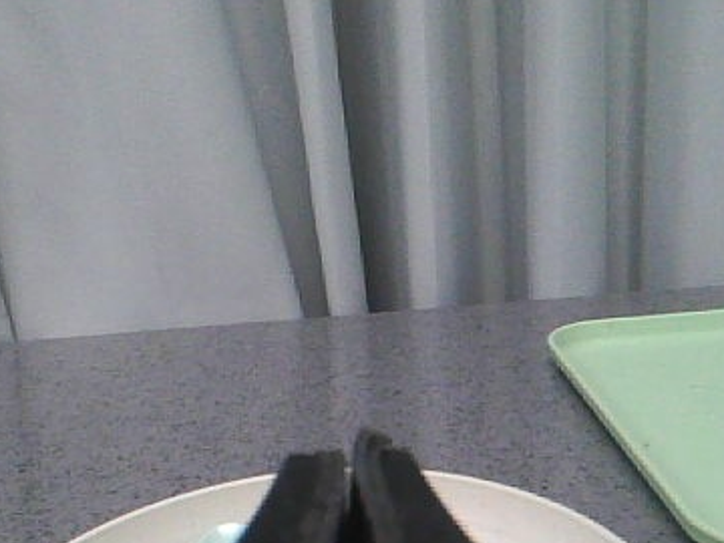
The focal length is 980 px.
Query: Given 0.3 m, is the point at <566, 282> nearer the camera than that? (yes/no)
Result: no
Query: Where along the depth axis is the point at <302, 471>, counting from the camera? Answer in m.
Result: It's about 0.114 m away.
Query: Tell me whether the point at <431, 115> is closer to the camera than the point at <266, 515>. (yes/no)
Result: no
